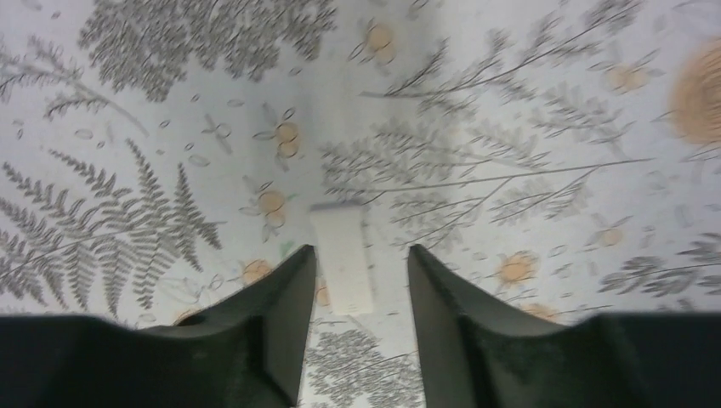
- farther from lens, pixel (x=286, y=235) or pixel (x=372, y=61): Pixel (x=286, y=235).
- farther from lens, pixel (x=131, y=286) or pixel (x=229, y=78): Pixel (x=131, y=286).
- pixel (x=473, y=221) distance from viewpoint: 19 cm.
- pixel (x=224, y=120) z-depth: 18 cm.
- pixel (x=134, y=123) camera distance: 18 cm.
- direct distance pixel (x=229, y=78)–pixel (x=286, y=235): 8 cm.
